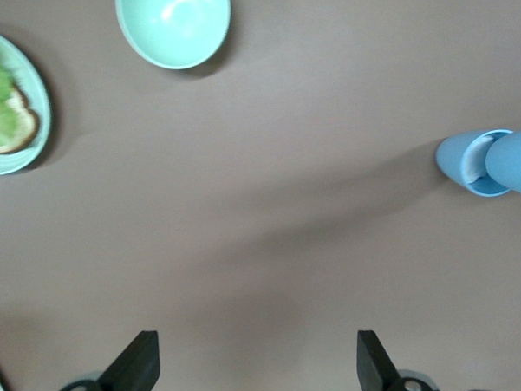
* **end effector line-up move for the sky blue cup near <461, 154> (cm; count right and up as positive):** 23, 11
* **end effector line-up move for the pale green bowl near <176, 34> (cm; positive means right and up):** -13, 27
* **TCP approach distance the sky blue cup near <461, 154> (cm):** 25
